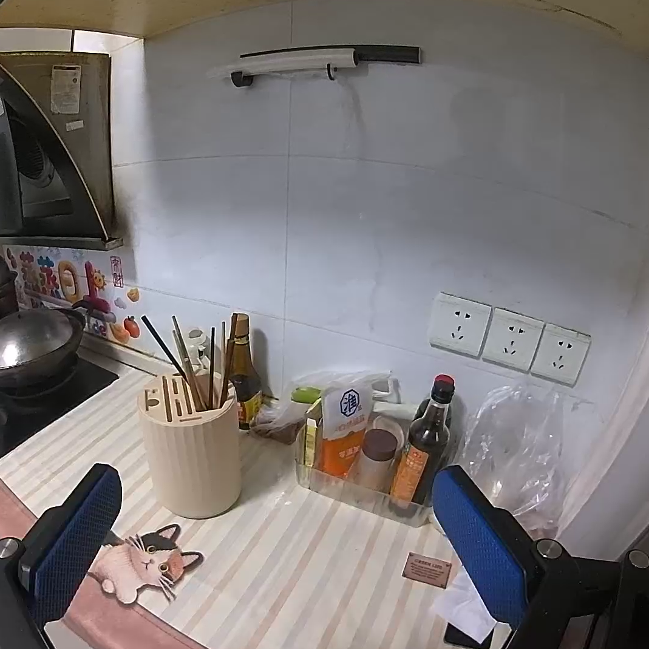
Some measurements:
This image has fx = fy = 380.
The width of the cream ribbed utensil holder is 14cm.
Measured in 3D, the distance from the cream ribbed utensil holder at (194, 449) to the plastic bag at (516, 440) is 46cm.
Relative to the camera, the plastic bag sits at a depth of 46cm.
